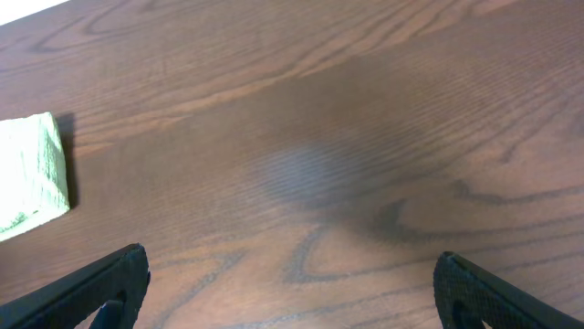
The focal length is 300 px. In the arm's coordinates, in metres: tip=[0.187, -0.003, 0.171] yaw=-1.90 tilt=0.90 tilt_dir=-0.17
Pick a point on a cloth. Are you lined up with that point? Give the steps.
Cloth: at (33, 177)
Where the gripper would land if it went straight down: (331, 294)
Gap right in the picture ~ -0.316 m
Gap up in the picture ~ 0.116 m
Picture right, in the arm's axes = (cos(yaw), sin(yaw)) = (cos(-1.90), sin(-1.90)) = (-0.323, -0.946)
Picture up, in the arm's axes = (-sin(yaw), cos(yaw)) = (0.946, -0.323)
Move = gap right * picture right + gap up * picture up = -0.316 * (-0.323, -0.946) + 0.116 * (0.946, -0.323) = (0.212, 0.261) m
Target = tip + move = (0.187, -0.003) + (0.212, 0.261) = (0.399, 0.258) m
Length of the move = sqrt(0.212**2 + 0.261**2) = 0.336 m
Lined up (within 0.02 m)? 0.336 >= 0.02, so no
